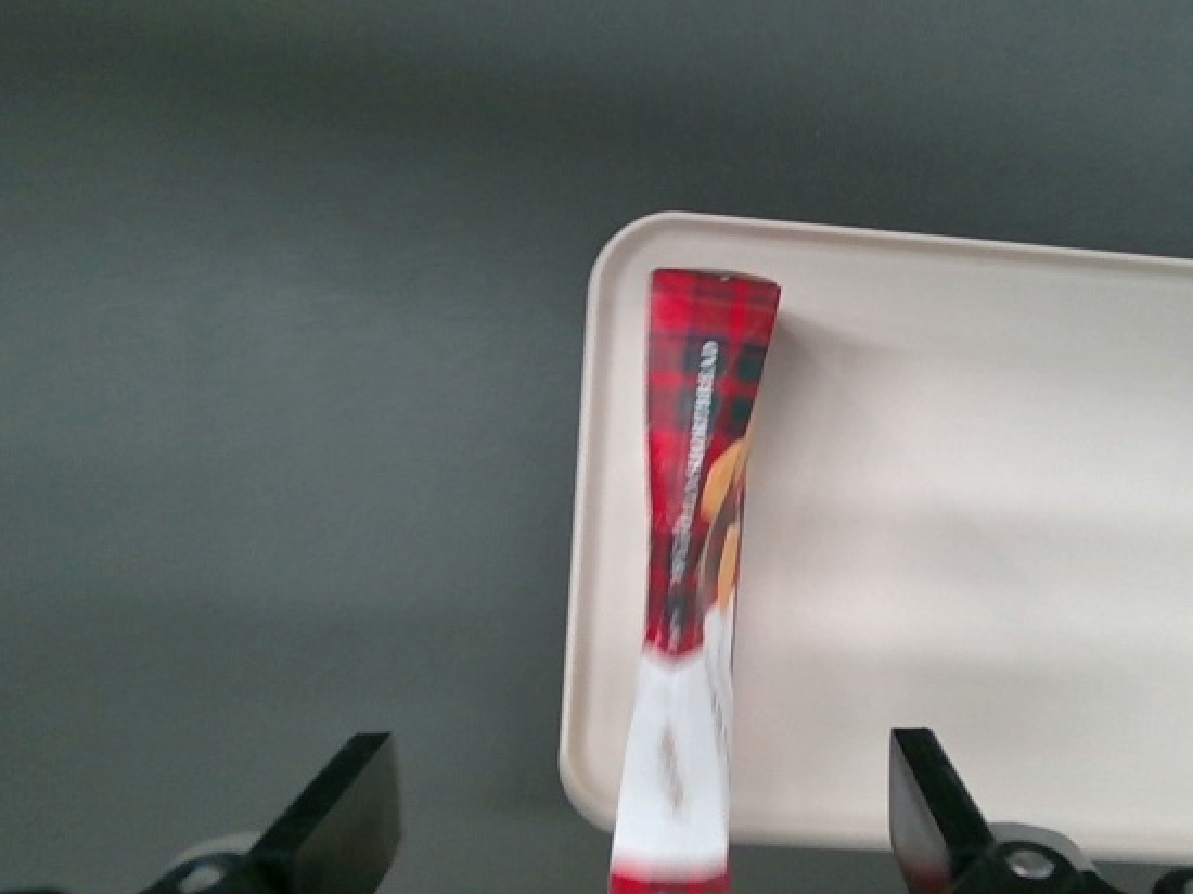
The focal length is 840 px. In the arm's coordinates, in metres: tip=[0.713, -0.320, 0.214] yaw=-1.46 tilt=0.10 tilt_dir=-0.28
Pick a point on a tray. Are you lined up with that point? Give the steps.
Tray: at (1044, 545)
Going straight down, the gripper lands at: (648, 610)
Error right in the picture ~ 0.174 m
Error up in the picture ~ 0.000 m
Picture right, in the arm's axes = (cos(yaw), sin(yaw)) = (cos(-1.46), sin(-1.46)) = (0.111, -0.994)
Picture up, in the arm's axes = (-sin(yaw), cos(yaw)) = (0.994, 0.111)
Move = error right * picture right + error up * picture up = 0.174 * (0.111, -0.994) + 0.000 * (0.994, 0.111) = (0.019, -0.173) m
Goal = tip + move = (0.713, -0.320) + (0.019, -0.173) = (0.732, -0.493) m
Length of the move = sqrt(0.019**2 + (-0.173)**2) = 0.174 m
Lined up (within 0.02 m)? 0.174 >= 0.02, so no
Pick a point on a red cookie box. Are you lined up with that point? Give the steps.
Red cookie box: at (701, 502)
Going straight down, the gripper lands at: (648, 610)
Error right in the picture ~ 0.017 m
Error up in the picture ~ 0.034 m
Picture right, in the arm's axes = (cos(yaw), sin(yaw)) = (cos(-1.46), sin(-1.46)) = (0.111, -0.994)
Picture up, in the arm's axes = (-sin(yaw), cos(yaw)) = (0.994, 0.111)
Move = error right * picture right + error up * picture up = 0.017 * (0.111, -0.994) + 0.034 * (0.994, 0.111) = (0.036, -0.013) m
Goal = tip + move = (0.713, -0.320) + (0.036, -0.013) = (0.749, -0.333) m
Length of the move = sqrt(0.036**2 + (-0.013)**2) = 0.038 m
Lined up (within 0.02 m)? 0.038 >= 0.02, so no
